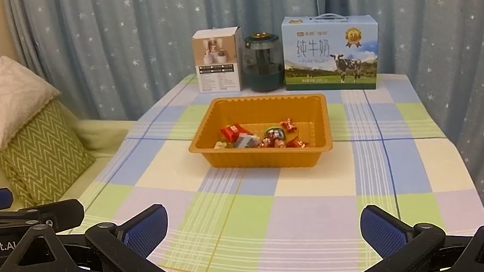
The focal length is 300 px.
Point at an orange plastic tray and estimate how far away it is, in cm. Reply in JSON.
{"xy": [257, 113], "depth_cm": 72.5}
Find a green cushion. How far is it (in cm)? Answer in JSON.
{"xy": [43, 159], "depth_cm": 99.8}
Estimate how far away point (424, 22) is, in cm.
89.2
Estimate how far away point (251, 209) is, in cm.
51.0
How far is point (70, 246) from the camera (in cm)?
7.5
